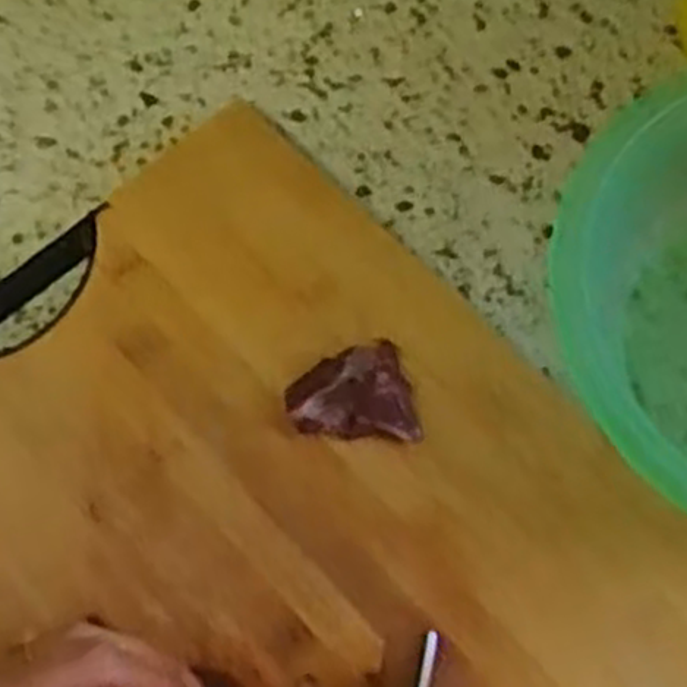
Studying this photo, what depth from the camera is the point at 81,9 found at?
1.970 ft

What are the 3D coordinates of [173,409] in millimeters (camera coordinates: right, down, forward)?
(-74, 29, 485)

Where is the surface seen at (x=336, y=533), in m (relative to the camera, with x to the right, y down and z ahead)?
(-0.003, 0.079, 0.461)

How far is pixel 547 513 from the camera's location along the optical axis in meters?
0.460

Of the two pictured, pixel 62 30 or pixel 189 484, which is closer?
pixel 189 484

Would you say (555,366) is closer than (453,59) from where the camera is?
Yes

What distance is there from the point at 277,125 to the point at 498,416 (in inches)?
7.52

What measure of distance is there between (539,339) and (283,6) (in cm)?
23.4

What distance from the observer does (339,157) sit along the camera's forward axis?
560 mm

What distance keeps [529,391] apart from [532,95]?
16.5 cm

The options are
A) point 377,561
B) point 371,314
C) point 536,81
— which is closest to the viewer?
point 377,561

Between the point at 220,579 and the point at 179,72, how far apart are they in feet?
0.889

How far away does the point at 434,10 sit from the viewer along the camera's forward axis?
590 millimetres

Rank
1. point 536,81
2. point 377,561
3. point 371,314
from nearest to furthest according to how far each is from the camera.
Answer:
point 377,561 < point 371,314 < point 536,81

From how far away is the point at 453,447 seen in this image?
474 mm

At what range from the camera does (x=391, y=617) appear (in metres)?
0.444

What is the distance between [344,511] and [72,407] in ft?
0.420

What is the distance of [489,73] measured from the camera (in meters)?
0.571

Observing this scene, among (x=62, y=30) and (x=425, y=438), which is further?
(x=62, y=30)

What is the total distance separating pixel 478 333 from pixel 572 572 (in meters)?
0.122

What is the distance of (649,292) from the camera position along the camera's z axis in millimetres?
521

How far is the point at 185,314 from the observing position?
499 mm

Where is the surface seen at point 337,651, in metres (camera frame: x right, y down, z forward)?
(-0.002, 0.123, 0.442)
